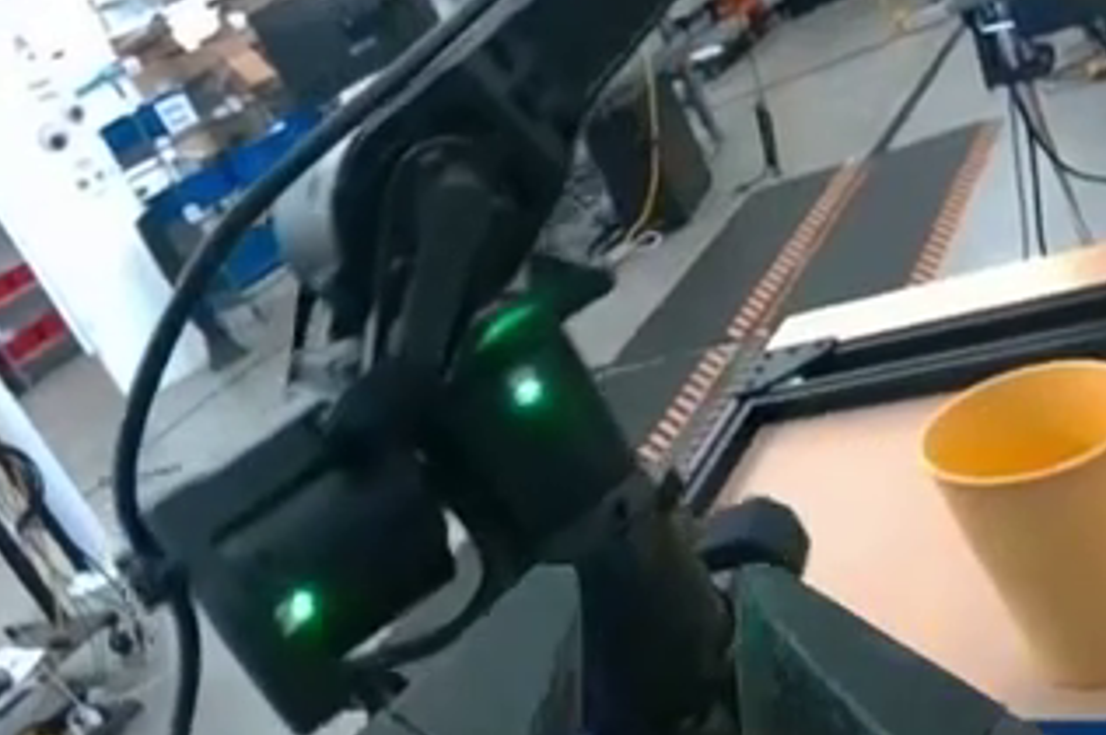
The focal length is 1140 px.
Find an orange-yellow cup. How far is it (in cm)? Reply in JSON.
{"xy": [1016, 505], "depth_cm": 40.5}
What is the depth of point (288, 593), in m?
0.278
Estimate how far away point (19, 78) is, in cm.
476.0
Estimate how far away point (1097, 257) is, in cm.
75.0
